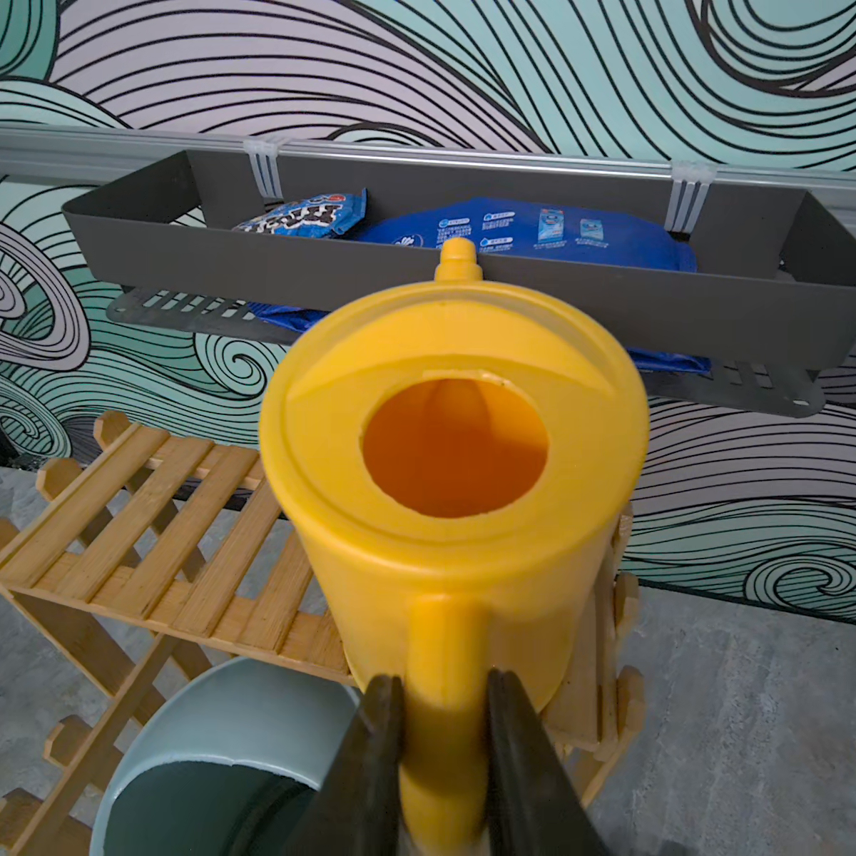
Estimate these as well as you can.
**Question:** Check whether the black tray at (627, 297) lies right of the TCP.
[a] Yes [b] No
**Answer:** a

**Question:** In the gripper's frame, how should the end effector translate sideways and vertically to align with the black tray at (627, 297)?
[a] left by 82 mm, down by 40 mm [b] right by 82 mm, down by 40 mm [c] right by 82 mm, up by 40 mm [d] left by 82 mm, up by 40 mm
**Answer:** c

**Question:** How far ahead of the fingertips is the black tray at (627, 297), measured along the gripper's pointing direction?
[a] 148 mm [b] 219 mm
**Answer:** a

